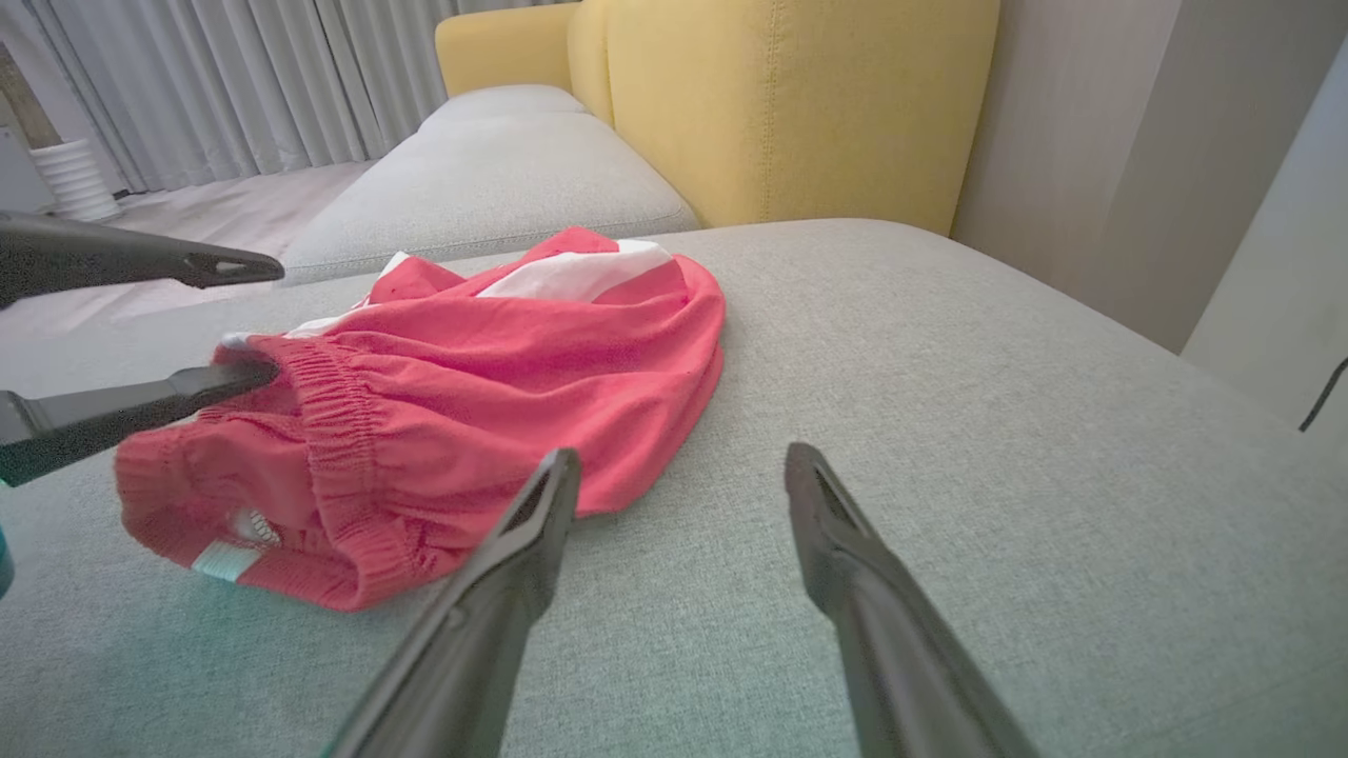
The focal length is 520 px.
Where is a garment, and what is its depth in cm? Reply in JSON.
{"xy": [495, 357], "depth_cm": 20.6}
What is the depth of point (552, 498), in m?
0.090
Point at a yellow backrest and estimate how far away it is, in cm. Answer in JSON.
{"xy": [790, 105], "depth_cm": 57.8}
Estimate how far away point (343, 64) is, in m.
2.940
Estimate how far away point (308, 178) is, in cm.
286.7
